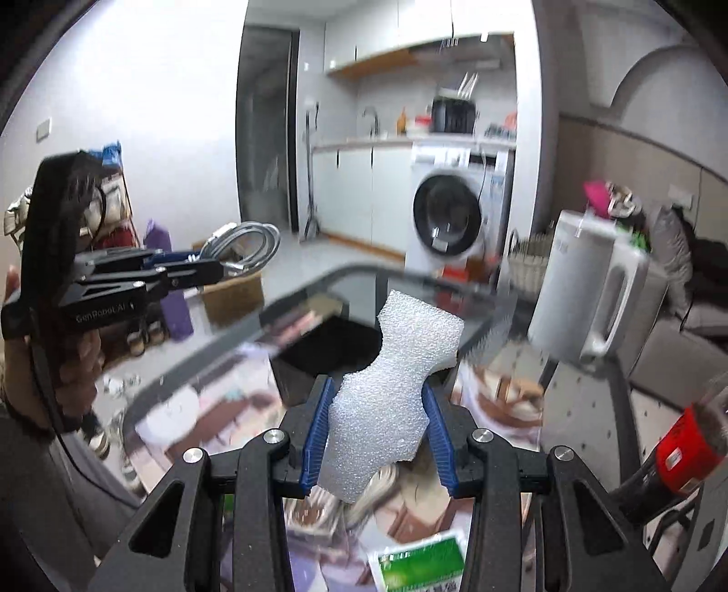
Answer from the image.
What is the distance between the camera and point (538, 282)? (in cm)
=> about 101.0 cm
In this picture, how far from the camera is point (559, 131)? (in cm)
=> about 118.7 cm
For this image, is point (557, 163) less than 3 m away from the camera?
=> yes
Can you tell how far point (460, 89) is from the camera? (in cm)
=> about 122.1 cm
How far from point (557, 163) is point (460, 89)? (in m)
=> about 0.764 m
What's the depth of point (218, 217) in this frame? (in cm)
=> about 134.9 cm
